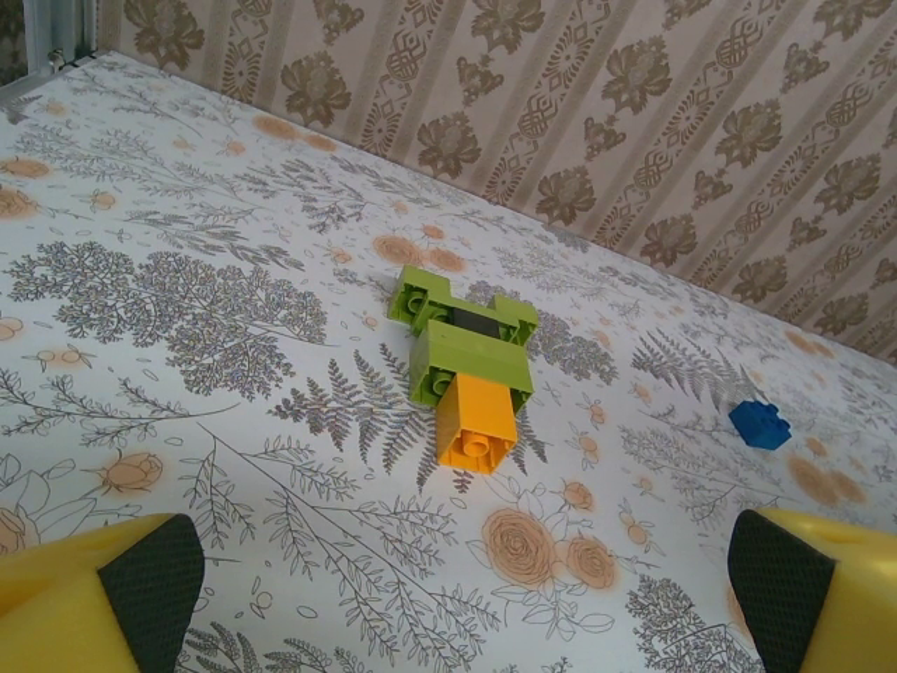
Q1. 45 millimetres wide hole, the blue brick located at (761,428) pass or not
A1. Yes.

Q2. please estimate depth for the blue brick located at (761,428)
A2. 41.6 centimetres.

